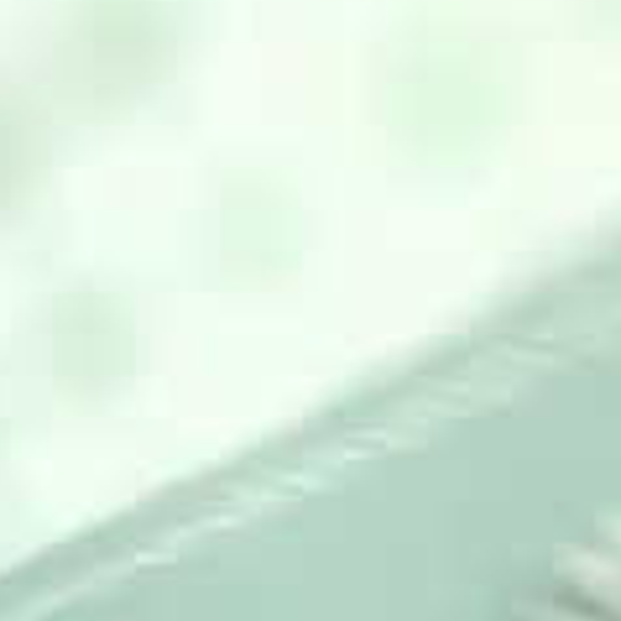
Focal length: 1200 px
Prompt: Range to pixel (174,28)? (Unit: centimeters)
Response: 45.8 cm

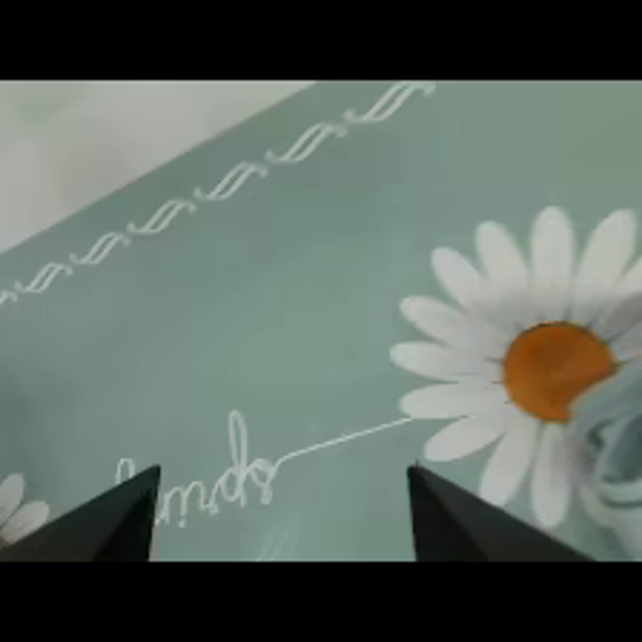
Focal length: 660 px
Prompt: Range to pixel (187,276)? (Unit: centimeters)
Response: 29.9 cm

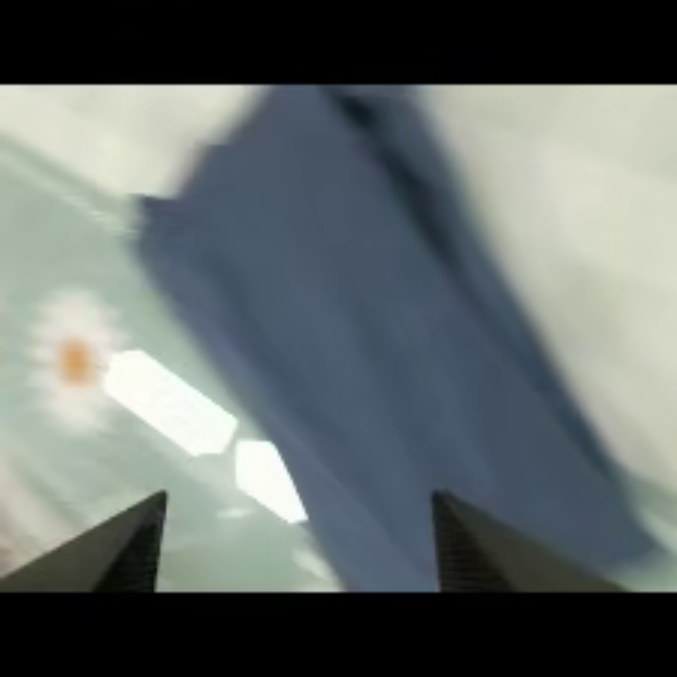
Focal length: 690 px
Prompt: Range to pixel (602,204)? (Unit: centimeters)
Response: 29.3 cm

